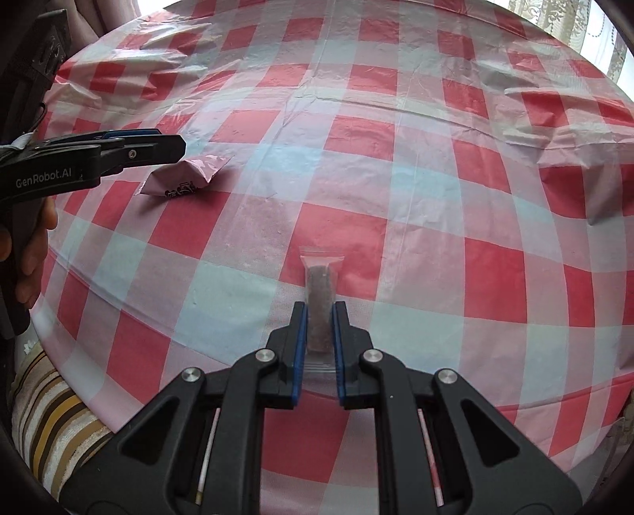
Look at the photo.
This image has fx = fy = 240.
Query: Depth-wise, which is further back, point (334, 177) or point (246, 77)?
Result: point (246, 77)
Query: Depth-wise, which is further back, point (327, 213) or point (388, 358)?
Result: point (327, 213)
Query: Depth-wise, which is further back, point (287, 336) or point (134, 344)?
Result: point (134, 344)
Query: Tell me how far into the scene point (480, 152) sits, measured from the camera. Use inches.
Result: 7.1
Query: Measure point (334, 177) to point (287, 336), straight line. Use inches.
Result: 4.6
